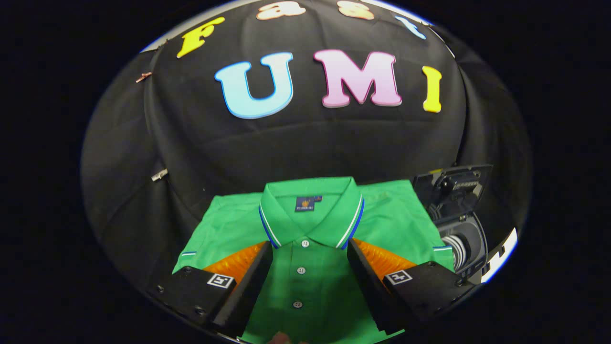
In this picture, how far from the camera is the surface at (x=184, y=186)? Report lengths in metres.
0.711 m

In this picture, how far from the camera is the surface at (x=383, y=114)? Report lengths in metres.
0.570 m

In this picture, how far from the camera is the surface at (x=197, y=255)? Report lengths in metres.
0.158 m

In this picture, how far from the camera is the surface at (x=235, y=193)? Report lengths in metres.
0.796 m

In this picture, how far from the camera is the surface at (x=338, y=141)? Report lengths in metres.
0.648 m

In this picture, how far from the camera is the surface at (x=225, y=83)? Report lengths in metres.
0.450 m

